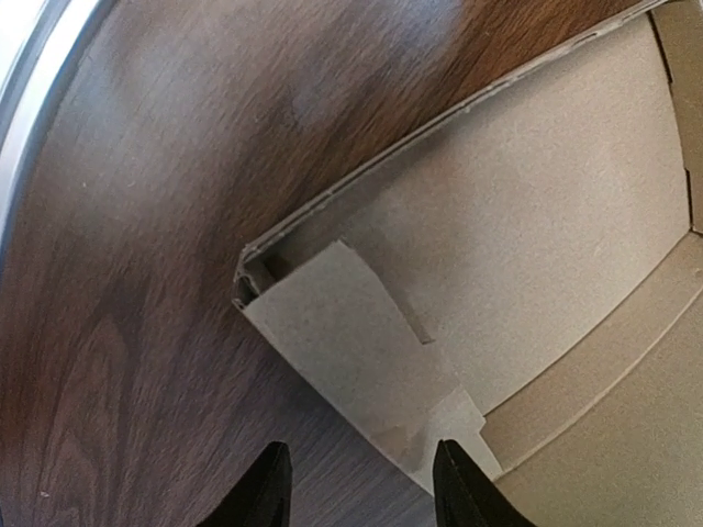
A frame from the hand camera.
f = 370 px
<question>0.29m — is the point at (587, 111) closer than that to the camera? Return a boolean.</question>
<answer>True</answer>
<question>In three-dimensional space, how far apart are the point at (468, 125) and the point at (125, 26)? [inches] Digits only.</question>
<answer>4.3</answer>
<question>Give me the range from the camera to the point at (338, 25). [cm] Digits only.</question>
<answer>9.6</answer>
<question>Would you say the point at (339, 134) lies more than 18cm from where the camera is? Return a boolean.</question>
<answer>False</answer>
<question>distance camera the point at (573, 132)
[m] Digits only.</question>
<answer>0.122</answer>
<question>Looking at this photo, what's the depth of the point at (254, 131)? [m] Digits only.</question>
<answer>0.103</answer>
